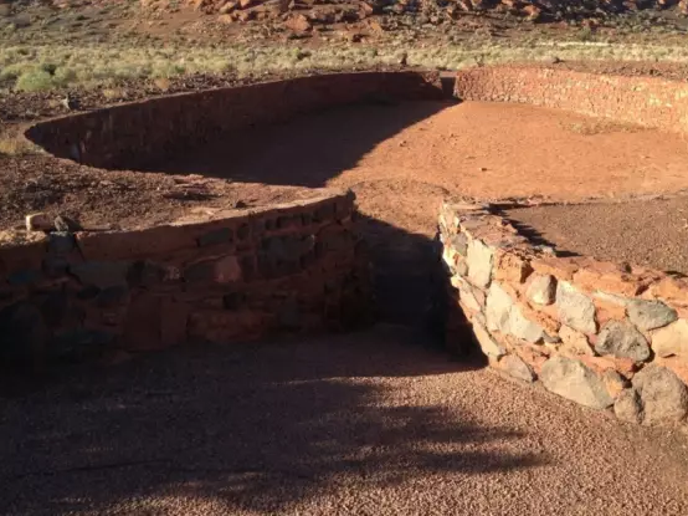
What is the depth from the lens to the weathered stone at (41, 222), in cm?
521.1
